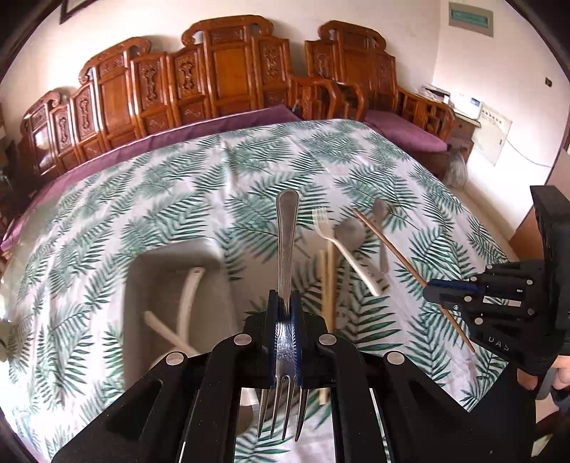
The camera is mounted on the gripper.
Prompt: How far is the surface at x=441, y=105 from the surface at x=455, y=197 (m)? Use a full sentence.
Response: The Euclidean distance from the surface at x=441, y=105 to the surface at x=455, y=197 measures 0.996 meters.

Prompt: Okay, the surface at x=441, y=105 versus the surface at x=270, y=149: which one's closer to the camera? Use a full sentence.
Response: In the depth comparison of the surface at x=441, y=105 and the surface at x=270, y=149, the closer one is the surface at x=270, y=149.

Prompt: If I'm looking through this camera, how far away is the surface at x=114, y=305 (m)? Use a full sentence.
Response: Measured from the camera, the surface at x=114, y=305 is 0.233 meters away.

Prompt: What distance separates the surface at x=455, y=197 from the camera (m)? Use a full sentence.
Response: The surface at x=455, y=197 is at a depth of 0.409 meters.

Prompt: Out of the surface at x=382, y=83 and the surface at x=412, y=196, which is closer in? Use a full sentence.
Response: Depth-wise, of the surface at x=382, y=83 and the surface at x=412, y=196, the nearer is the surface at x=412, y=196.

